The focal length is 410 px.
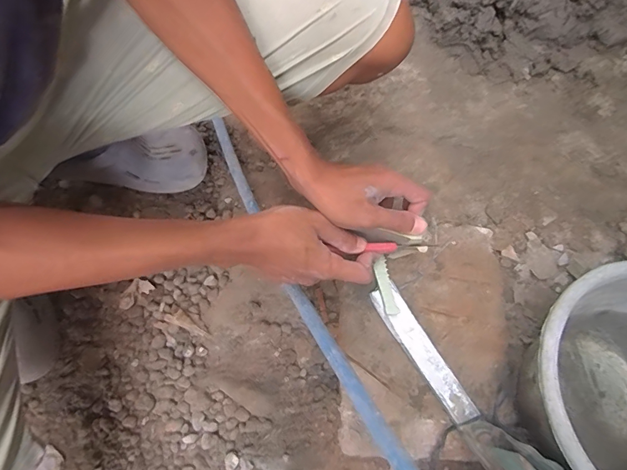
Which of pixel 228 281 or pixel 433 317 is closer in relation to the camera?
pixel 433 317

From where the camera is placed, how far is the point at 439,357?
469 millimetres

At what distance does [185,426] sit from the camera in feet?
1.797

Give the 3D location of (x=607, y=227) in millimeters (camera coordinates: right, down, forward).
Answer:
(432, -11, 604)

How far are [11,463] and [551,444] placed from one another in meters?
0.513

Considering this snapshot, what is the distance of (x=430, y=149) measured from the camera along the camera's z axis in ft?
2.138

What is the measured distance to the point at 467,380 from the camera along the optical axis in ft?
1.578

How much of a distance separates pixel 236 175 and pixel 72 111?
25.2 centimetres

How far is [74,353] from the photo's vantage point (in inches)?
22.71

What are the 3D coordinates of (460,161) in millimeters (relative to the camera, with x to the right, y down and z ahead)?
(232, -117, 649)

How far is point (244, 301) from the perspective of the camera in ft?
1.927

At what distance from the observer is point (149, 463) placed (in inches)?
21.05

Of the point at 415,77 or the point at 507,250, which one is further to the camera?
the point at 415,77

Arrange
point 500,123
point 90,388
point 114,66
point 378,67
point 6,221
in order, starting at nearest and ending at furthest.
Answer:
point 6,221 → point 114,66 → point 378,67 → point 90,388 → point 500,123

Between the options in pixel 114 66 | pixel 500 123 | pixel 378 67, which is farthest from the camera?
pixel 500 123

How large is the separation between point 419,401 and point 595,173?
477 mm

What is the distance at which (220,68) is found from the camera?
355mm

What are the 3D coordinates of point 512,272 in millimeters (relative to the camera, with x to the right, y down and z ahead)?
(278, 52, 574)

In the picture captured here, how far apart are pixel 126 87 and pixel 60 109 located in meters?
0.067

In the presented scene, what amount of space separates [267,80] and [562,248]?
48.4cm

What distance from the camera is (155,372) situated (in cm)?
56.6

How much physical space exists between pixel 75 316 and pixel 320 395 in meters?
0.370
